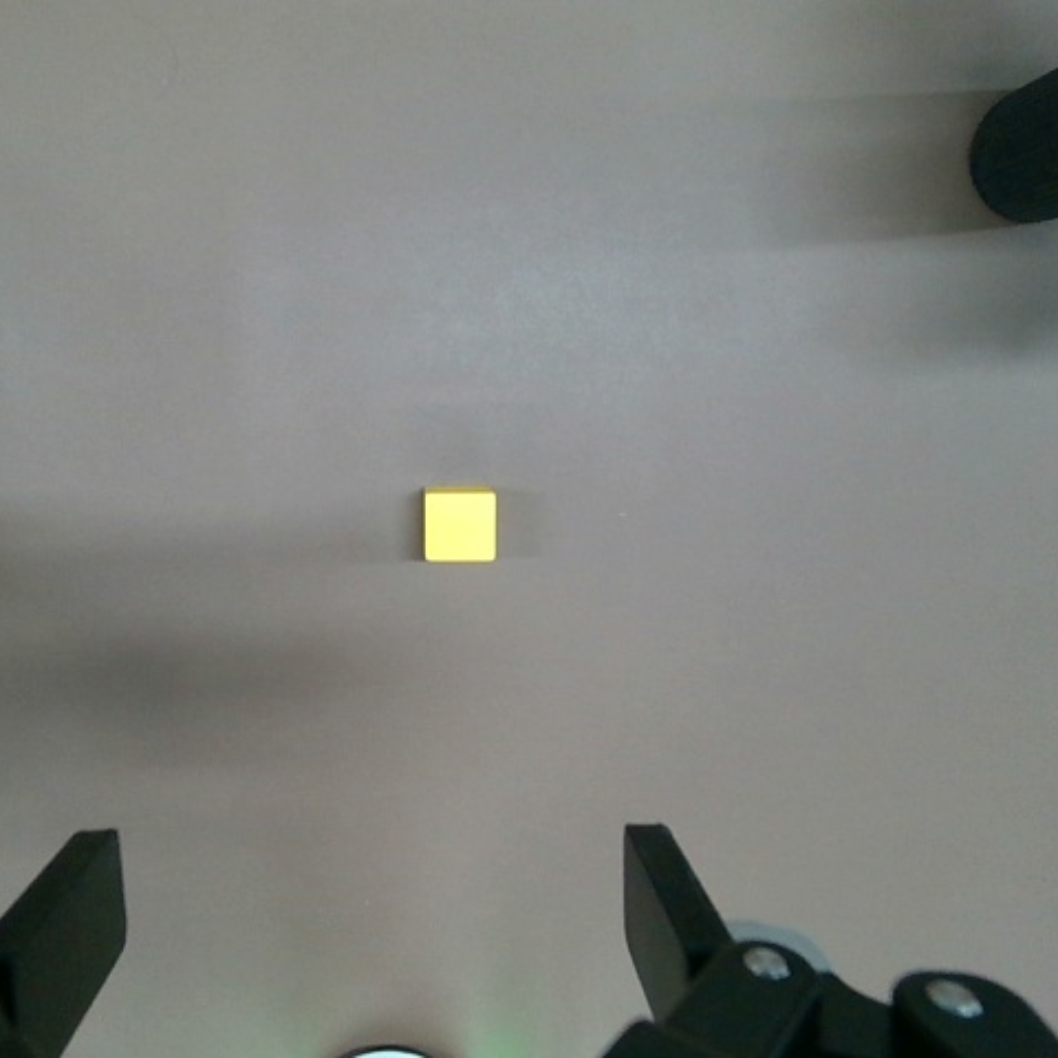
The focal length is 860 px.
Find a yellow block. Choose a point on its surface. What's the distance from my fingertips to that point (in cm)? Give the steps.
Where the fingertips would meet: pixel (374, 843), depth ~ 16.4 cm
Yellow block: pixel (461, 516), depth ~ 61.8 cm
Ahead = object depth - fingertip depth = 61.8 - 16.4 = 45.4 cm
Right of the fingertips ~ 3.3 cm
Down from the fingertips ~ -7.1 cm
Distance = sqrt(ahead**2 + right**2 + down**2) = sqrt(45.4**2 + 3.3**2 + (-7.1)**2) = 46.1 cm
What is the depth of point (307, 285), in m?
0.634
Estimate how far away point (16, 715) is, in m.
0.683
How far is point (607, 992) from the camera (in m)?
0.730
